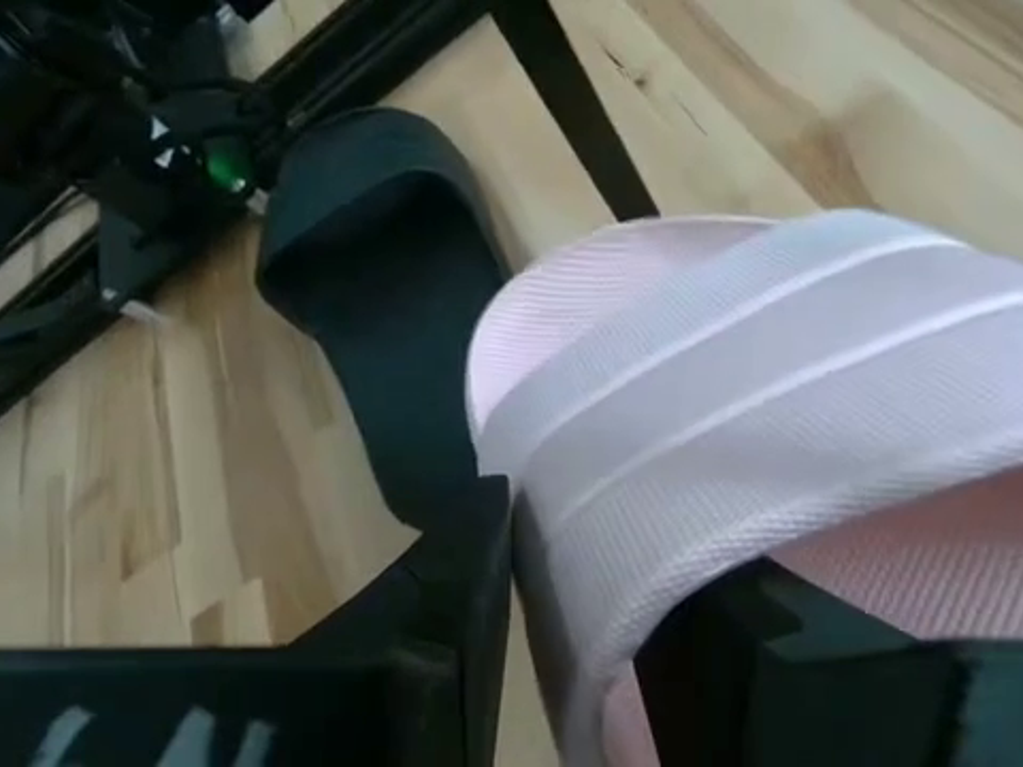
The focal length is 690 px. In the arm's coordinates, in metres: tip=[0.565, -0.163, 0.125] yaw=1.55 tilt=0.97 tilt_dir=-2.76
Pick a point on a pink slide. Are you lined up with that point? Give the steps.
Pink slide: at (819, 393)
Spot straight below the gripper: (572, 501)
Gap right in the picture ~ 0.039 m
Gap up in the picture ~ 0.003 m
Picture right, in the arm's axes = (cos(yaw), sin(yaw)) = (cos(1.55), sin(1.55)) = (0.021, 1.000)
Picture up, in the arm's axes = (-sin(yaw), cos(yaw)) = (-1.000, 0.021)
Move = gap right * picture right + gap up * picture up = 0.039 * (0.021, 1.000) + 0.003 * (-1.000, 0.021) = (-0.002, 0.039) m
New position = tip + move = (0.565, -0.163) + (-0.002, 0.039) = (0.563, -0.124) m
Length of the move = sqrt((-0.002)**2 + 0.039**2) = 0.039 m
Lined up (within 0.02 m)? 0.039 >= 0.02, so no
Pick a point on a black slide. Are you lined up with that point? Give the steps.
Black slide: at (384, 273)
Spot straight below the gripper: (572, 501)
Gap right in the picture ~ -0.120 m
Gap up in the picture ~ 0.148 m
Picture right, in the arm's axes = (cos(yaw), sin(yaw)) = (cos(1.55), sin(1.55)) = (0.021, 1.000)
Picture up, in the arm's axes = (-sin(yaw), cos(yaw)) = (-1.000, 0.021)
Move = gap right * picture right + gap up * picture up = -0.120 * (0.021, 1.000) + 0.148 * (-1.000, 0.021) = (-0.151, -0.117) m
New position = tip + move = (0.565, -0.163) + (-0.151, -0.117) = (0.414, -0.280) m
Length of the move = sqrt((-0.151)**2 + (-0.117)**2) = 0.191 m
Lined up (within 0.02 m)? 0.191 >= 0.02, so no
